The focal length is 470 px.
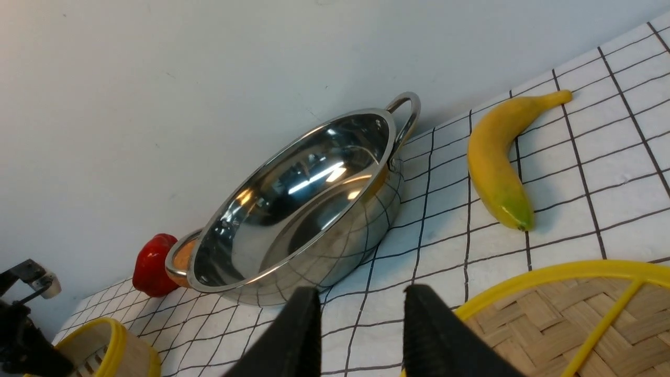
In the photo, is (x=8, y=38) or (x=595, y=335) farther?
(x=8, y=38)

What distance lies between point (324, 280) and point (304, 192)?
19.5 centimetres

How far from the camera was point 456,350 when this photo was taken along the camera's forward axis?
8.4 centimetres

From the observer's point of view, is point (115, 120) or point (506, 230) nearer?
point (506, 230)

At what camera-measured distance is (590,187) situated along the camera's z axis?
36.8 cm

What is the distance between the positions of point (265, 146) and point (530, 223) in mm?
409

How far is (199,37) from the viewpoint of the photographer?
1.923 feet

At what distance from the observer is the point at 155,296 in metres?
0.716

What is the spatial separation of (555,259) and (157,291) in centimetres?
56.8

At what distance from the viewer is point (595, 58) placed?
0.504m

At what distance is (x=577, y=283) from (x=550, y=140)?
191mm

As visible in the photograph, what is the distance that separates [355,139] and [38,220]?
0.616 m

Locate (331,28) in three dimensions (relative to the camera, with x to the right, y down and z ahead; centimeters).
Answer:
(-1.6, -19.7, 55.4)

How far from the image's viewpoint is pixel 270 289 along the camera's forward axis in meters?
0.444

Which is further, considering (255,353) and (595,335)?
(595,335)

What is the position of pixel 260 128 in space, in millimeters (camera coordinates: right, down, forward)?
(-116, -95, 654)

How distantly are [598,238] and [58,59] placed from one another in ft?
2.202

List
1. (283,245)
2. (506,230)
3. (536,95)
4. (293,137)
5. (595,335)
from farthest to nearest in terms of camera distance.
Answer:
(293,137)
(283,245)
(536,95)
(506,230)
(595,335)

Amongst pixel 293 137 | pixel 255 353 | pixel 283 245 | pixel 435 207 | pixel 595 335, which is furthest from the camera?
pixel 293 137

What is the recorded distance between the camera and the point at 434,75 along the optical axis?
57.1 cm

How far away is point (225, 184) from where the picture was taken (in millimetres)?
724

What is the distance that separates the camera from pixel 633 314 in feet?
0.815

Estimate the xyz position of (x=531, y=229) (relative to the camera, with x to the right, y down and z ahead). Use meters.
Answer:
(0.145, 0.025, 0.370)
